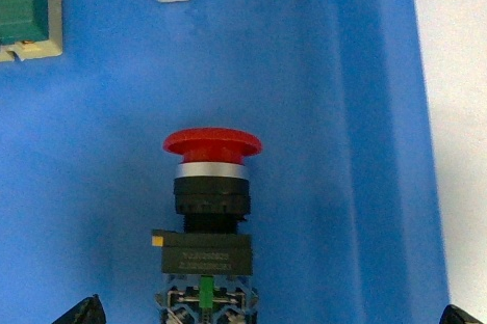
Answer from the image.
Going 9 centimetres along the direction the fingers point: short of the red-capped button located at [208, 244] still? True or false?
False.

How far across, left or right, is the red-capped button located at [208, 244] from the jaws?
It comes to 1.5 centimetres to the left.

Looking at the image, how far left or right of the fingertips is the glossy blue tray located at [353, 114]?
Roughly 4.5 centimetres to the right.

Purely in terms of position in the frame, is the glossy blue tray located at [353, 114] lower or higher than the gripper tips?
In the frame, the glossy blue tray located at [353, 114] appears higher than the gripper tips.

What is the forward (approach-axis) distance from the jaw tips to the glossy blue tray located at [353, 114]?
It's 9.7 centimetres.

